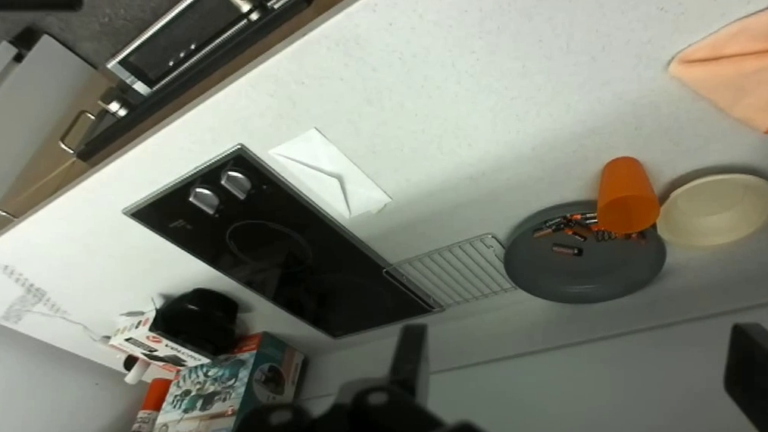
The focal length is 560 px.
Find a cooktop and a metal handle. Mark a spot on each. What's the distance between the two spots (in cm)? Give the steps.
Cooktop: at (229, 213), depth ≈ 89.2 cm
Metal handle: at (81, 112), depth ≈ 120.6 cm
Gap across the image ≈ 51.9 cm
Depth gap = 120.6 - 89.2 = 31.4 cm
Distance = sqrt(gap across the image^2 + depth gap^2) = sqrt(51.9^2 + 31.4^2) = 60.7 cm
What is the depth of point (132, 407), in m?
1.548
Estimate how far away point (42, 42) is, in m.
1.724
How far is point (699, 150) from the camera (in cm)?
72.6
